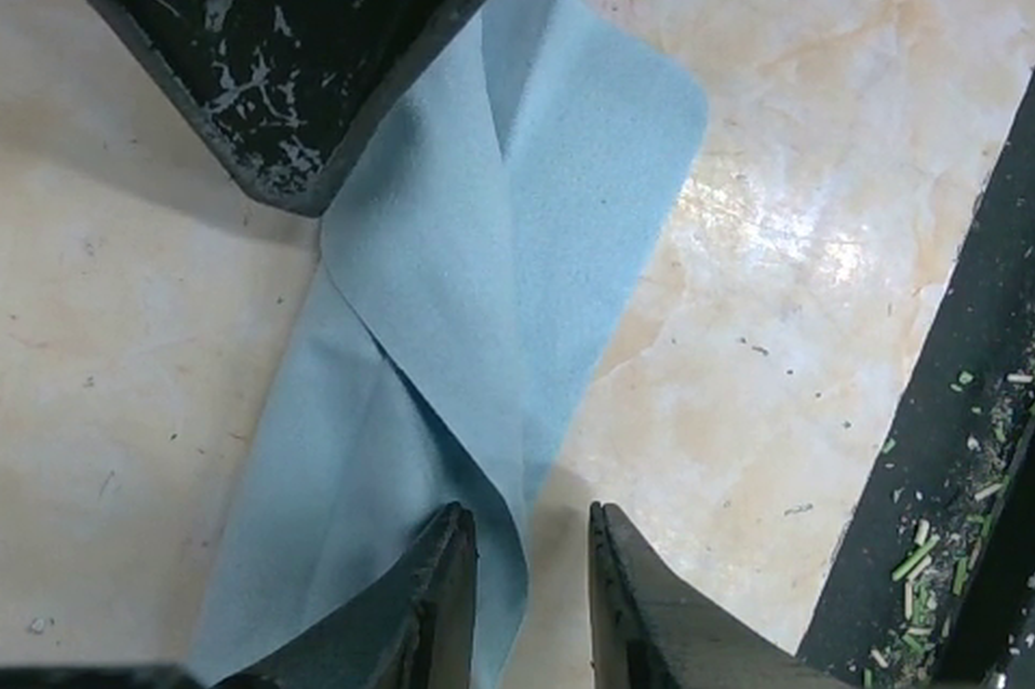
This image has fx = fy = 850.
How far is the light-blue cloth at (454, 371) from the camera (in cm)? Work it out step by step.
Real size: about 5.1 cm
Endpoints: (297, 324), (574, 408)
Apparent size = sqrt((574 - 297)^2 + (408 - 324)^2) = 289 px
Depth = focal length * real size / apparent size = 850 * 5.1 / 289 = 15.0 cm
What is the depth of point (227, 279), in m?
0.14
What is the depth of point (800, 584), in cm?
16.4
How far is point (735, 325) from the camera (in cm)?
15.9
